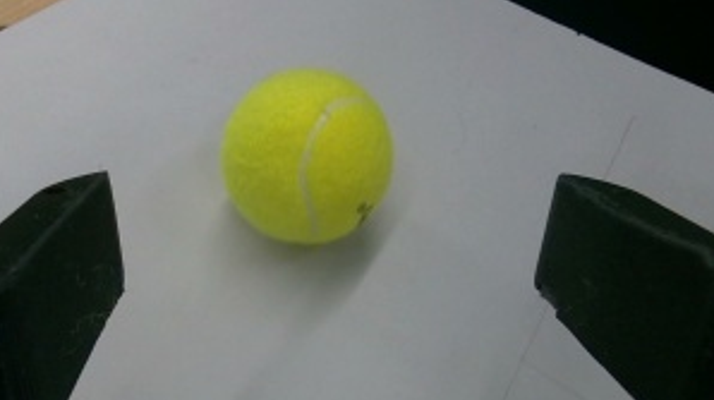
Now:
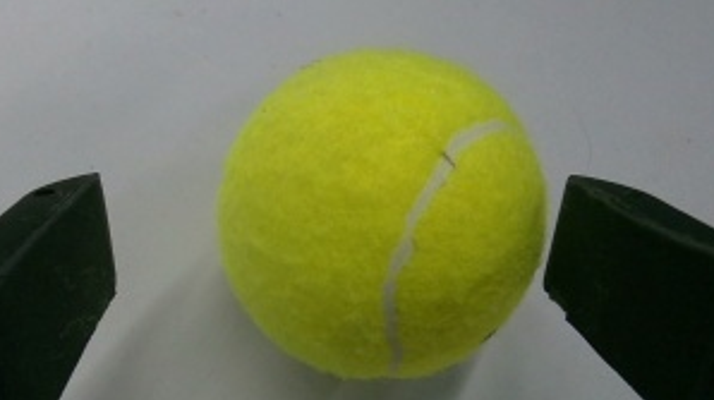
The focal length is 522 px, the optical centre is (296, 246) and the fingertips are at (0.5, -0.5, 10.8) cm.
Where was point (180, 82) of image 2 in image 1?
[194, 102]
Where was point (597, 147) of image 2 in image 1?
[469, 132]
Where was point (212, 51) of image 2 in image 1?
[214, 83]
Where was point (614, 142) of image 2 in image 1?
[482, 130]
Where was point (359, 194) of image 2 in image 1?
[285, 130]
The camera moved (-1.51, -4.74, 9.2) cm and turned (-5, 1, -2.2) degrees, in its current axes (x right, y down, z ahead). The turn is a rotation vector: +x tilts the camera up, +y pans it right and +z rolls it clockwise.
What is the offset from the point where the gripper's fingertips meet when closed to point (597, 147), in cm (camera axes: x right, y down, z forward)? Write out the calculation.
Same point in image 1: (469, 132)
Lens distortion: small
Corrected for the turn = (469, 132) rotated by (5, -1, 2.2) degrees = (468, 91)
Disparity in x = 468 − 597 = -129 px
Pixels from centre = 468 − 296 = 172 px
Depth = (focal length × move right − pixels from centre × move ahead) ÷ disparity = (522 × (-1.51) − 172 × 9.2) ÷ (-129) = (-788.22 − 1582.4) ÷ (-129) = -2370.62 ÷ (-129) = 18.4 cm
Right of the camera = (x − centre x) × depth ÷ focal length = (597 − 296) × 18.4 ÷ 522 = 10.6 cm
Down from the camera = (y − centre y) × depth ÷ focal length = (147 − 246) × 18.4 ÷ 522 = -3.5 cm
From the fingertips = (right, down, depth) − fingertips = (10.6, -3.5, 18.4) − (0.5, -0.5, 10.8) = (10.1, -3.0, 7.6) cm
Between the fingers? no
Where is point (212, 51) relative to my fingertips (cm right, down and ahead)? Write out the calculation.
Same point in image 1: (214, 83)
Lens distortion: small, but there's too little parallax to triangulate reliably
Estimated depth ≈ 17.5 cm
Right of the camera = (x − centre x) × depth ÷ focal length = (212 − 296) × 17.5 ÷ 522 = -2.8 cm
Down from the camera = (y − centre y) × depth ÷ focal length = (51 − 246) × 17.5 ÷ 522 = -6.5 cm
From the fingertips = (right, down, depth) − fingertips = (-2.8, -6.5, 17.5) − (0.5, -0.5, 10.8) = (-3.3, -6.0, 6.7) cm
Between the fingers? no
